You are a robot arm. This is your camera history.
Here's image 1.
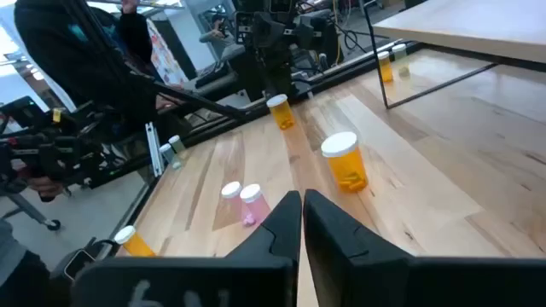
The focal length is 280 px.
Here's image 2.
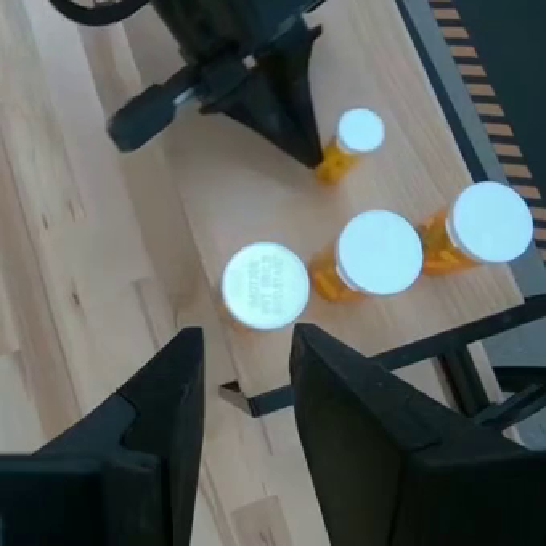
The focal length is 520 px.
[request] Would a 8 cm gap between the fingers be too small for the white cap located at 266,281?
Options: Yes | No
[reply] No
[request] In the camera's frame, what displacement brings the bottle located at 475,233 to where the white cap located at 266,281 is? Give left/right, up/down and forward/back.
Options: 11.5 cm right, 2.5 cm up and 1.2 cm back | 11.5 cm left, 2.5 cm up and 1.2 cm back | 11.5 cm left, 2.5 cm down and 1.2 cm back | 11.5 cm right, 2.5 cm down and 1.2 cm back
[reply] 11.5 cm left, 2.5 cm down and 1.2 cm back
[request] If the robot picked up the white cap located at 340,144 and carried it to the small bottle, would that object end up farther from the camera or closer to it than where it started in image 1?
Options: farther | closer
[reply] farther
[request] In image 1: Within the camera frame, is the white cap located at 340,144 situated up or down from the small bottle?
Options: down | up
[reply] down
